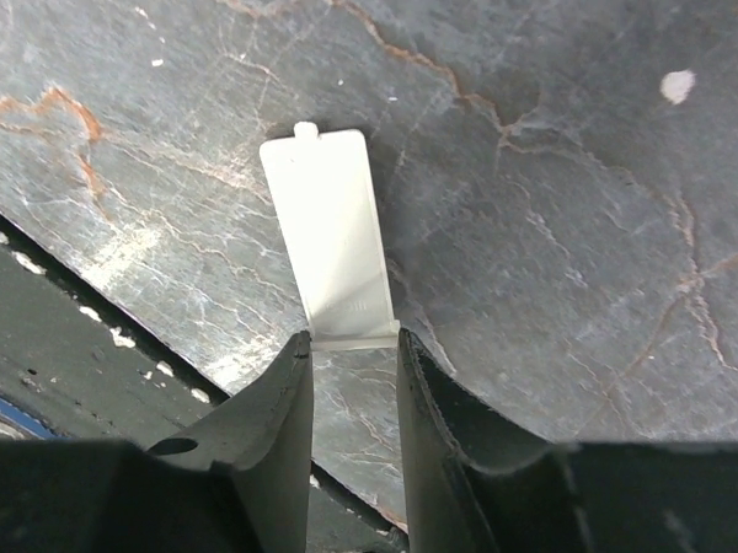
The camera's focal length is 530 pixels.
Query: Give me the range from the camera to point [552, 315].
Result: 0.151 m
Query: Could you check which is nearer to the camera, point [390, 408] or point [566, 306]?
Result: point [566, 306]
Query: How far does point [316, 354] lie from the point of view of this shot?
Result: 0.163 m
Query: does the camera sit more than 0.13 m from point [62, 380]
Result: yes
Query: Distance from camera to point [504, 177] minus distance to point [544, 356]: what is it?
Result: -0.035 m
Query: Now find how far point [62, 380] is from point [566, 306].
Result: 0.159 m
